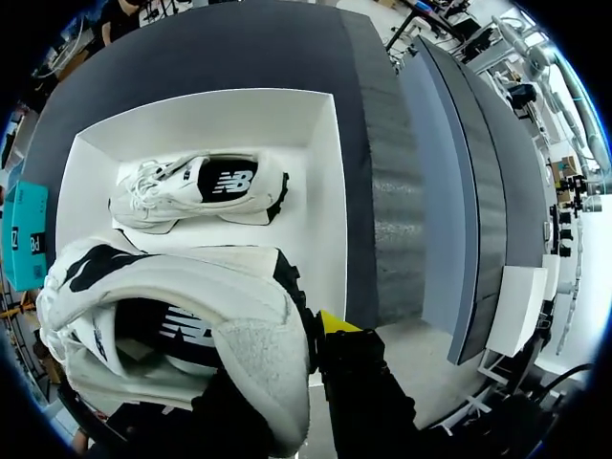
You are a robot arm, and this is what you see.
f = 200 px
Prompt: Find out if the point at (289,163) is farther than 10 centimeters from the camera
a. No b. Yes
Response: b.

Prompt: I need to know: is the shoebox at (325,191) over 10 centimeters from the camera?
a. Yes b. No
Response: a.

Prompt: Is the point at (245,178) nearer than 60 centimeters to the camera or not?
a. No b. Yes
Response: b.

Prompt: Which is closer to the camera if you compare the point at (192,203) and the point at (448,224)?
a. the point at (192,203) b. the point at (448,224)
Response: a.

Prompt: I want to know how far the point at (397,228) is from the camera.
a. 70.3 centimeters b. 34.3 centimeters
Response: b.

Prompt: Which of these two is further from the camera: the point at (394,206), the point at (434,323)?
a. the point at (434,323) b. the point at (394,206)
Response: a.

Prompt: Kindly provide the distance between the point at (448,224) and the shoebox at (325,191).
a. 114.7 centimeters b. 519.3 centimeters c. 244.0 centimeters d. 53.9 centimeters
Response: d.

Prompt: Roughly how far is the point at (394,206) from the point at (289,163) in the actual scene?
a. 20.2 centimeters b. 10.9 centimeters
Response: a.

